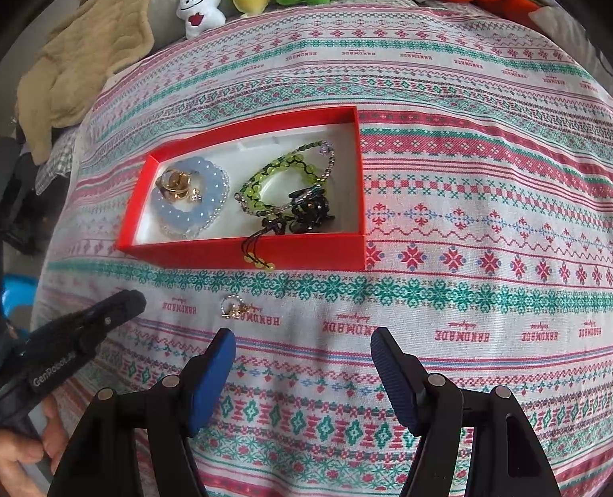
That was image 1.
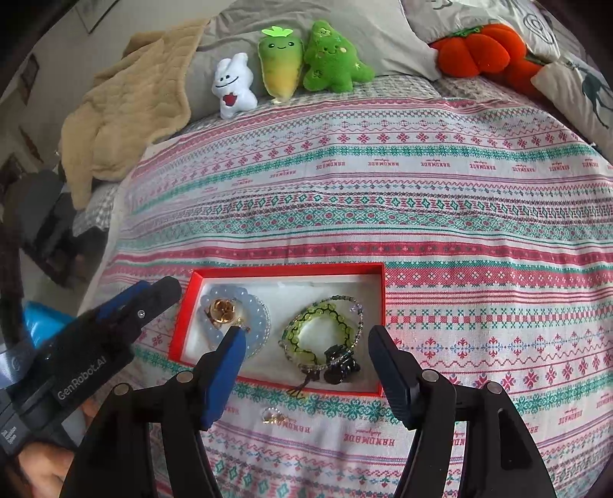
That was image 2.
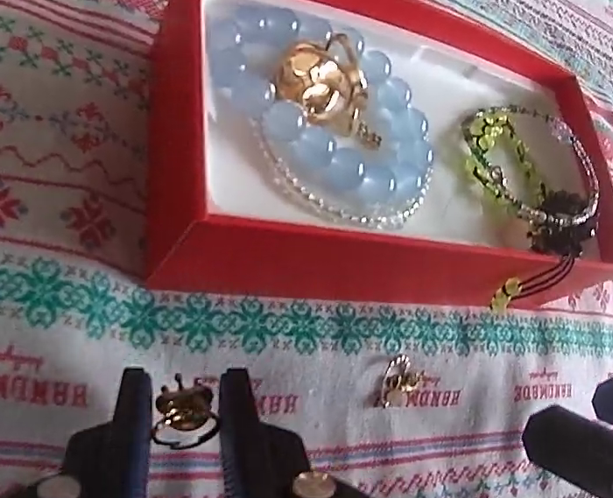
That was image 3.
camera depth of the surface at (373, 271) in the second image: 17 cm
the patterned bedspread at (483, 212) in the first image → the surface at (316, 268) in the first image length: 13 cm
